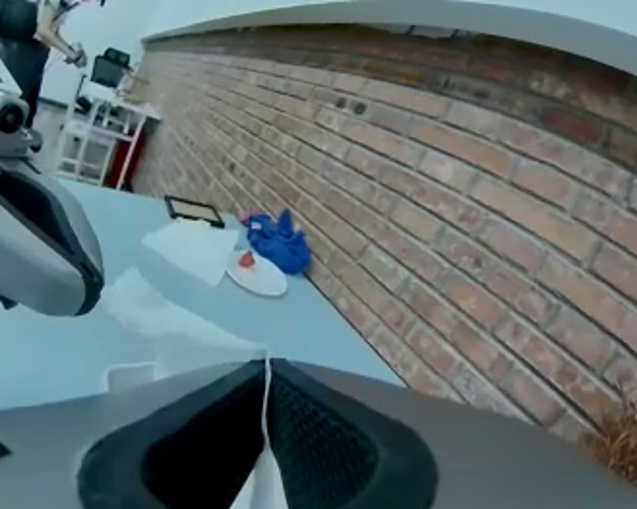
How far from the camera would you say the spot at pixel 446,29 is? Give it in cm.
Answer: The spot at pixel 446,29 is at a depth of 54.7 centimeters.
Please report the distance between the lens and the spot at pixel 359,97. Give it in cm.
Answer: The spot at pixel 359,97 is at a depth of 70.7 centimeters.
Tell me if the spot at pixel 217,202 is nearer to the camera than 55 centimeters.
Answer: No
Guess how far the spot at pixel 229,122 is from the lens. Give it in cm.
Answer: The range from the camera to the spot at pixel 229,122 is 113.5 centimeters.
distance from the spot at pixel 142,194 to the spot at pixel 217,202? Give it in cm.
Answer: The vector from the spot at pixel 142,194 to the spot at pixel 217,202 has a length of 121.7 centimeters.
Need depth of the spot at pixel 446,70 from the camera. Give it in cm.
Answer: The depth of the spot at pixel 446,70 is 55.6 centimeters.
